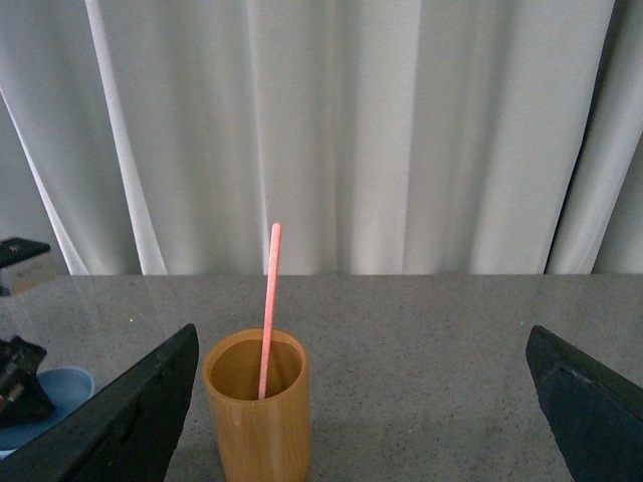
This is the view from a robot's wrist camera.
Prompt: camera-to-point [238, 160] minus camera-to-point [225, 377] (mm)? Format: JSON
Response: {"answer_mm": 262}

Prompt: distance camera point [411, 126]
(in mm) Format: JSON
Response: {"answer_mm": 507}

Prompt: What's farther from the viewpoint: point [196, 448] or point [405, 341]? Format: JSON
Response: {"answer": "point [405, 341]"}

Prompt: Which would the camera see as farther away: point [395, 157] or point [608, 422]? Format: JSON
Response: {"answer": "point [395, 157]"}

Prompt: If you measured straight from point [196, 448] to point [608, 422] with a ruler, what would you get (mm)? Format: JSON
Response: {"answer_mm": 389}

